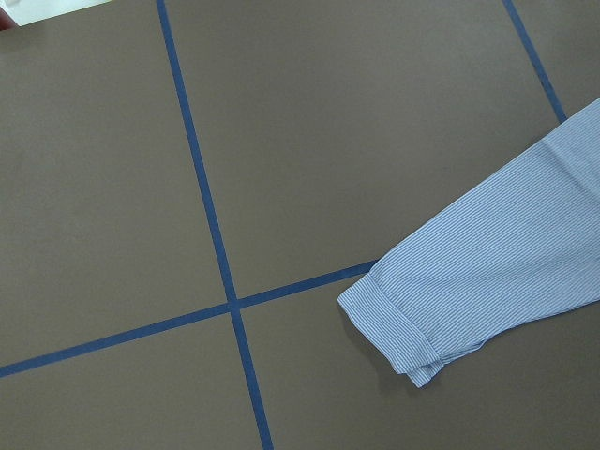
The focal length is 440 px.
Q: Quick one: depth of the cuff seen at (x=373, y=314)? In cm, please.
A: roughly 43.2 cm
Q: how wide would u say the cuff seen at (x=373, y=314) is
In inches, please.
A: roughly 1.7 in
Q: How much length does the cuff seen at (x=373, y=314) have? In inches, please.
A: roughly 4.5 in
